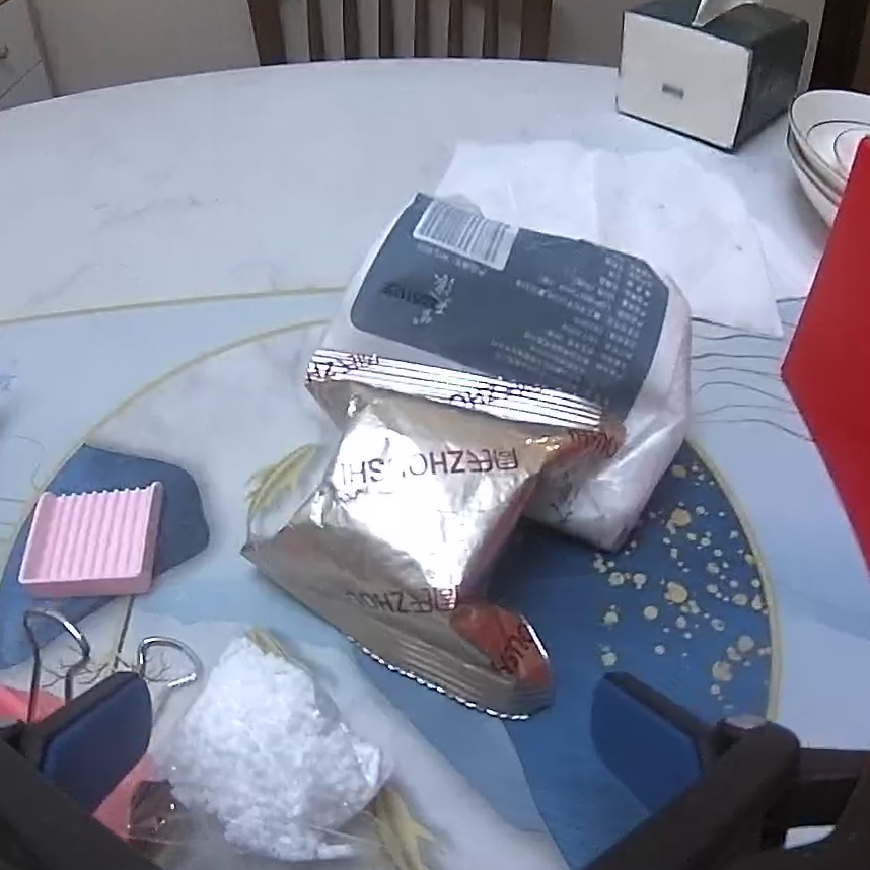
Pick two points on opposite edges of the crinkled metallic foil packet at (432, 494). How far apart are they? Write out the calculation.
Actual span ≈ 8.7 cm
Endpoints: (387, 664), (465, 372)
Span in the image = √((465 - 387)² + (664 - 372)²) = 302 px
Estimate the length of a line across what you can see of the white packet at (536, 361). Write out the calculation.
Actual span ≈ 11.3 cm
Endpoints: (362, 264), (682, 442)
Span in the image = √((682 - 362)² + (442 - 264)²) = 366 px
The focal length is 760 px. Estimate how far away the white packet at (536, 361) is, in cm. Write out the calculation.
Distance = focal length × actual span / span in the image = 760 × 11.3 / 366 = 23.5 cm
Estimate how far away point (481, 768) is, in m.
0.19
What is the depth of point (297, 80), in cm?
47.7
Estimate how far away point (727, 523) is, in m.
0.23
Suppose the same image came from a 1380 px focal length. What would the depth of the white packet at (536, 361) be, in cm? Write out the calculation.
Distance = focal length × actual span / span in the image = 1380 × 11.3 / 366 = 42.6 cm
